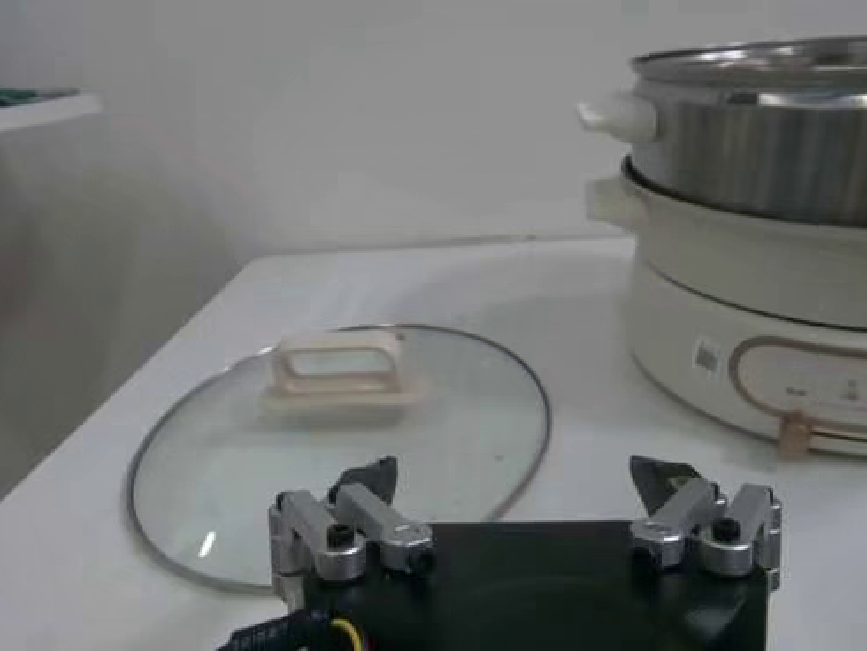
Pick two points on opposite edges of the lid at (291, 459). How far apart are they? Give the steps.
Real size ≈ 28.1 cm
Edge pixels: (130, 511), (538, 382)
Size in the image = √((538 - 130)² + (511 - 382)²) = 428 px
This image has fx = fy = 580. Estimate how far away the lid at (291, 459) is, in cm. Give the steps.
Distance = focal length · real size / size in the image = 580 · 28.1 / 428 = 38.1 cm
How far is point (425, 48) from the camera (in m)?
0.642
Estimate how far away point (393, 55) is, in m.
0.646
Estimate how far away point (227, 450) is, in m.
0.393
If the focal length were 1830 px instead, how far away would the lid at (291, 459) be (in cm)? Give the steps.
Distance = focal length · real size / size in the image = 1830 · 28.1 / 428 = 120.1 cm
